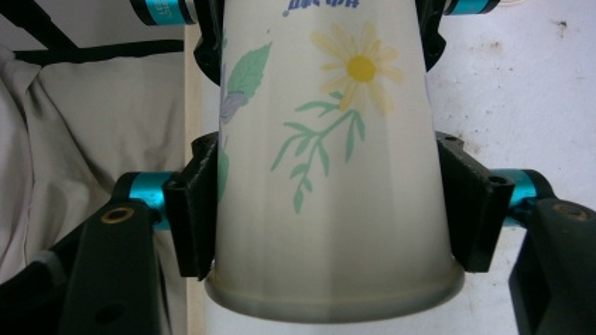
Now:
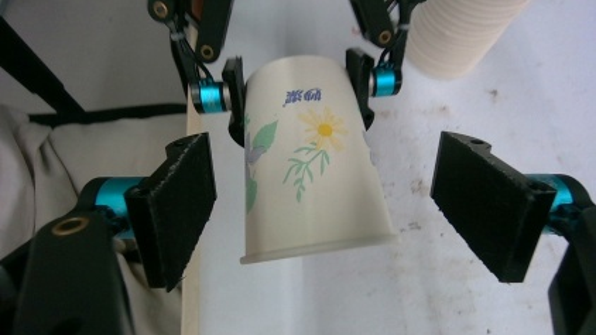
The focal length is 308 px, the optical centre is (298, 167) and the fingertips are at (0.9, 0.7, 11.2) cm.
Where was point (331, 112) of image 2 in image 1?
[375, 33]
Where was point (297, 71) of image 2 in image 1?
out of view
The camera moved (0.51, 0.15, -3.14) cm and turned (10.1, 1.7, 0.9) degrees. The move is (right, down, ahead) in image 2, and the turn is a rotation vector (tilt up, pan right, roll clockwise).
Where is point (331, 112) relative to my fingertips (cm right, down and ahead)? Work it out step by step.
In image 1: (375, 33)
Lens distortion: small
Corrected for the turn = (375, 33) rotated by (-10.1, -1.7, -0.9) degrees = (360, 93)
Parallax in x = 360 - 331 = 29 px
Pixels from centre = 360 - 298 = 62 px
Depth = (focal length × move right - pixels from centre × move ahead) / parallax = (308 × 0.51 - 62 × (-3.14)) / 29 = (157.08 - (-194.68)) / 29 = 351.76 / 29 = 12.1 cm
Right of the camera = (x - centre x) × depth / focal length = (331 - 298) × 12.1 / 308 = 1.3 cm
Down from the camera = (y - centre y) × depth / focal length = (112 - 167) × 12.1 / 308 = -2.2 cm
Offset = (right, down, depth) - fingertips = (1.3, -2.2, 12.1) - (0.9, 0.7, 11.2) = (0.4, -2.9, 0.9) cm
Between the fingers? no
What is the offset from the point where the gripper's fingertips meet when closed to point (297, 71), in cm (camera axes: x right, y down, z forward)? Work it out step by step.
In image 1: out of view, so can't triangulate
Depth ≈ 12.3 cm
Right of the camera = (x - centre x) × depth / focal length = (297 - 298) × 12.3 / 308 = 0.0 cm
Down from the camera = (y - centre y) × depth / focal length = (71 - 167) × 12.3 / 308 = -3.8 cm
Offset = (right, down, depth) - fingertips = (0.0, -3.8, 12.3) - (0.9, 0.7, 11.2) = (-0.9, -4.5, 1.1) cm
Between the fingers? no
